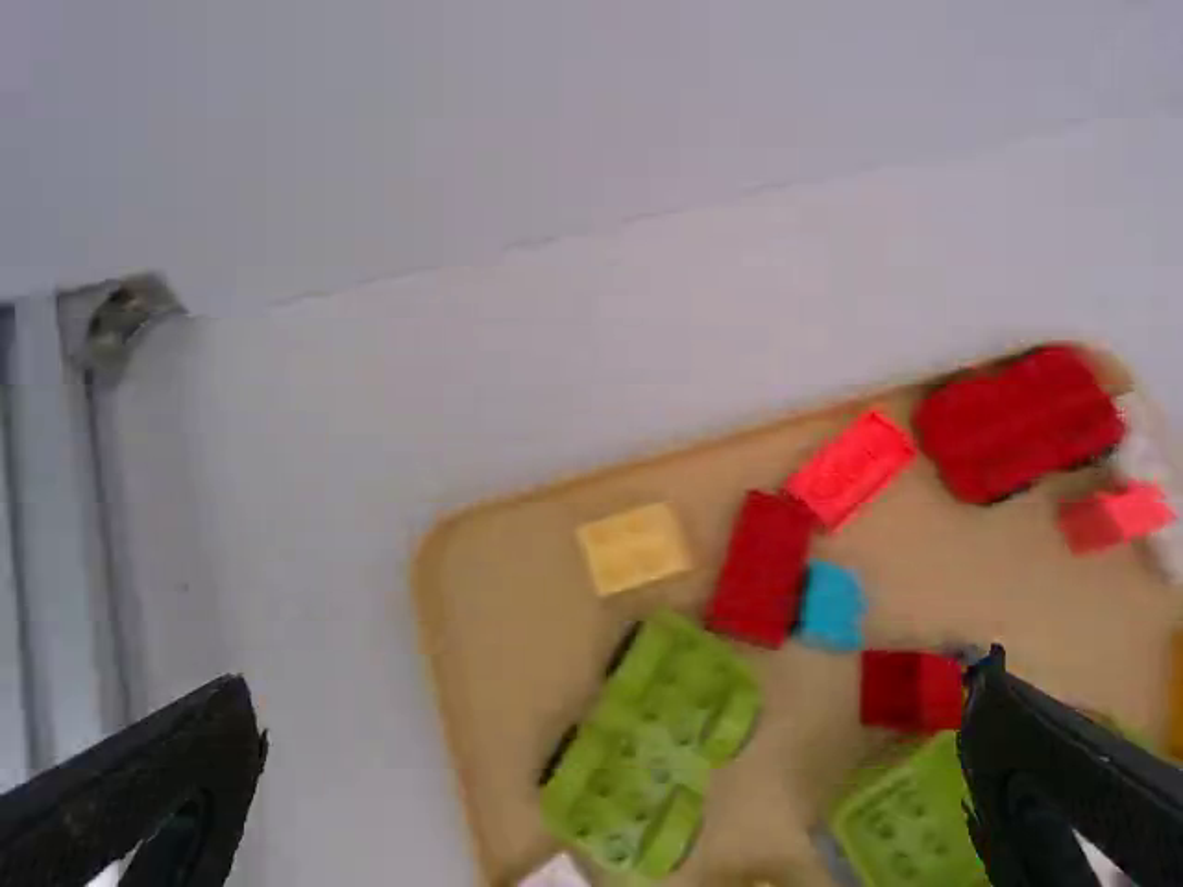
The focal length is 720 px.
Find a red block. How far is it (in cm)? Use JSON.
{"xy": [873, 451], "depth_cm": 34.0}
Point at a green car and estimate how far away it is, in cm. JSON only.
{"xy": [675, 712], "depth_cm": 28.7}
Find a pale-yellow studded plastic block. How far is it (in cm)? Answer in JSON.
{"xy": [634, 546], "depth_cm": 31.0}
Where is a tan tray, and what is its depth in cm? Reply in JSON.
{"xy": [520, 636], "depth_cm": 31.1}
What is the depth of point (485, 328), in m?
0.36
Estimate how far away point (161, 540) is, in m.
0.31
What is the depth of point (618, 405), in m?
0.35
